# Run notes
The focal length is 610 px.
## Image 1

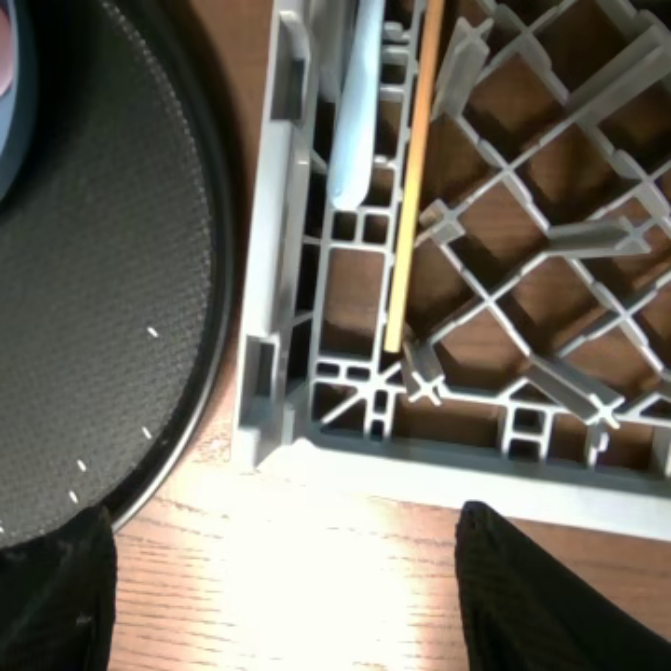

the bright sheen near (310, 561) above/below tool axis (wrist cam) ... down by 0.16 meters
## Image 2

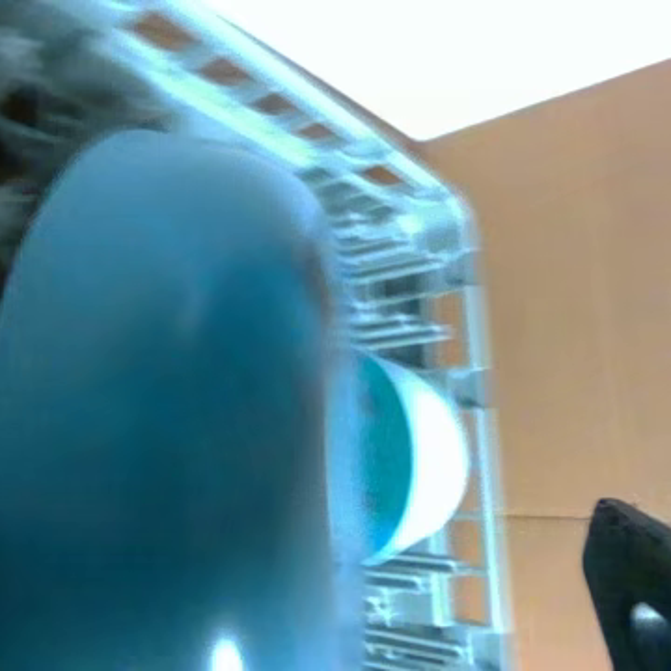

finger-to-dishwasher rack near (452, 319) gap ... 0.42 meters
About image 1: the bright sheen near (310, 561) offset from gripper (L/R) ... right by 0.01 meters
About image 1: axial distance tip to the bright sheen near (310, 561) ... 0.15 meters
